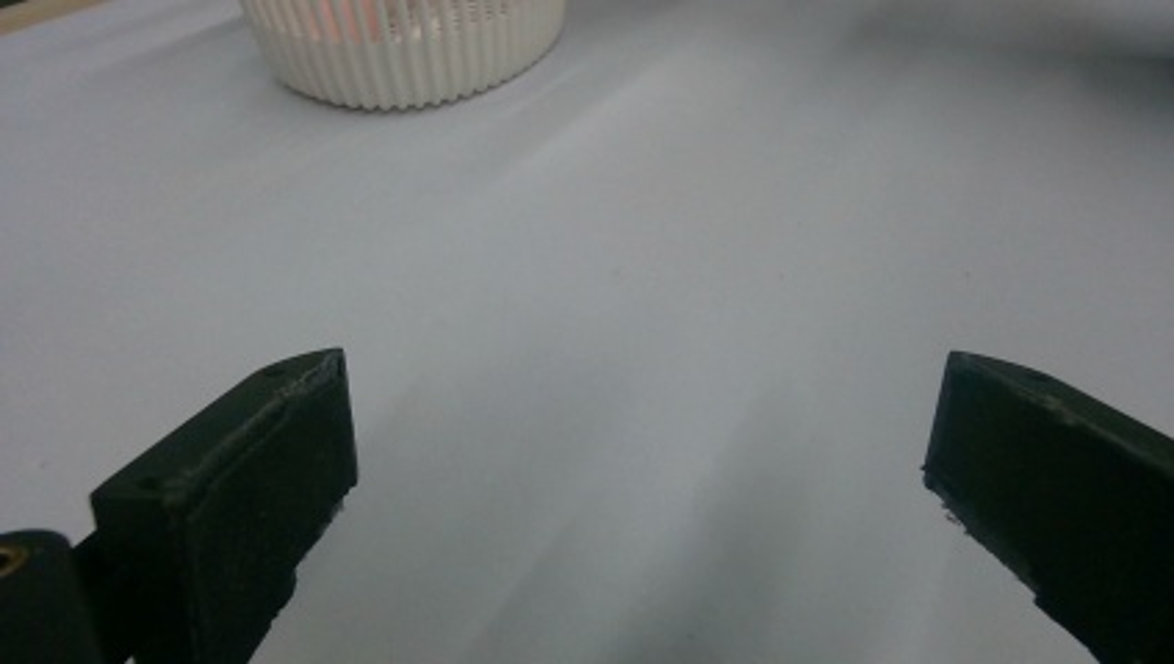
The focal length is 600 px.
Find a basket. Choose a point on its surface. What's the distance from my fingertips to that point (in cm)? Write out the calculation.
Where the fingertips would meet: at (641, 366), depth ≈ 11.2 cm
Basket: at (402, 53), depth ≈ 23.4 cm
Ahead = object depth - fingertip depth = 23.4 - 11.2 = 12.2 cm
Right of the fingertips ≈ -8.2 cm
Down from the fingertips ≈ -11.5 cm
Straight-line distance = √(ahead² + right² + down²) = √(12.2² + (-8.2)² + (-11.5)²) = 18.7 cm
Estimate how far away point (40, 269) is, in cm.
19.1
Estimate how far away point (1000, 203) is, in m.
0.228
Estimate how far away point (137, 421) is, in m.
0.156
